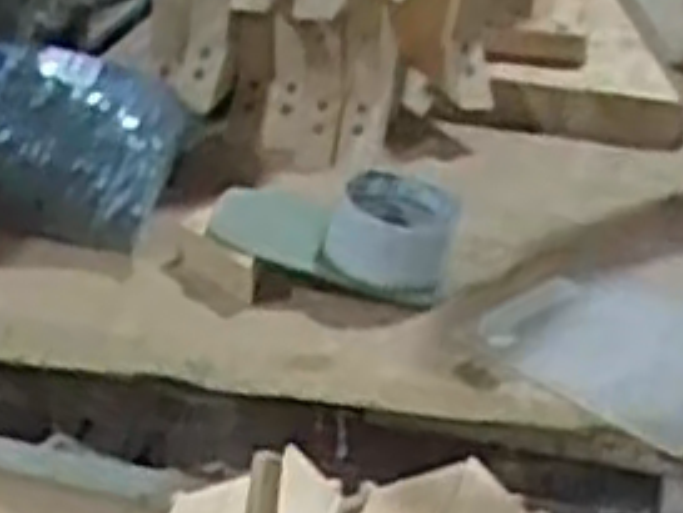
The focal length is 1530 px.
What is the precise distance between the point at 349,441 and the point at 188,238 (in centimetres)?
19.5

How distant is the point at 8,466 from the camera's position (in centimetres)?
105.2

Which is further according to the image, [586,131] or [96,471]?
[586,131]

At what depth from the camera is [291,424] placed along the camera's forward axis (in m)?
0.99

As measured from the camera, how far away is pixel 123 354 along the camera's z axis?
99.1 cm

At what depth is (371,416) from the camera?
3.159 feet

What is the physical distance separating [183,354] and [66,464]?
0.14 metres

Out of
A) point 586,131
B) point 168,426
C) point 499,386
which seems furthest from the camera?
point 586,131

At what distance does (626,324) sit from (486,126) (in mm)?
345

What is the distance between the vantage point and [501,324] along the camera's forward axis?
3.231 ft

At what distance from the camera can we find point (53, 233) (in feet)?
3.71

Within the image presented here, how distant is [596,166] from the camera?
4.370 ft

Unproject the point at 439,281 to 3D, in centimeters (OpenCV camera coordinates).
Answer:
(6.7, 1.7, 104.1)

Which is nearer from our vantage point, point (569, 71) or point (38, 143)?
point (38, 143)

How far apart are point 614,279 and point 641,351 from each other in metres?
0.12

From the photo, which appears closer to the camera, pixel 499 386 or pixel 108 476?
pixel 499 386

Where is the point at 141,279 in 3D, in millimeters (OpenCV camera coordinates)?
(-141, 16, 1081)

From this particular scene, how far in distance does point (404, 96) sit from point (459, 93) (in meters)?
0.08

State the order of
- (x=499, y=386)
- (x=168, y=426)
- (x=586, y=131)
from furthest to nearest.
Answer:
1. (x=586, y=131)
2. (x=168, y=426)
3. (x=499, y=386)

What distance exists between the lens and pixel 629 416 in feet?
3.00

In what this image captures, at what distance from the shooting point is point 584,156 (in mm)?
1342

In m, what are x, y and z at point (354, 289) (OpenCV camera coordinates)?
(0.009, 0.022, 1.038)

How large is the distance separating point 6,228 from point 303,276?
0.25m
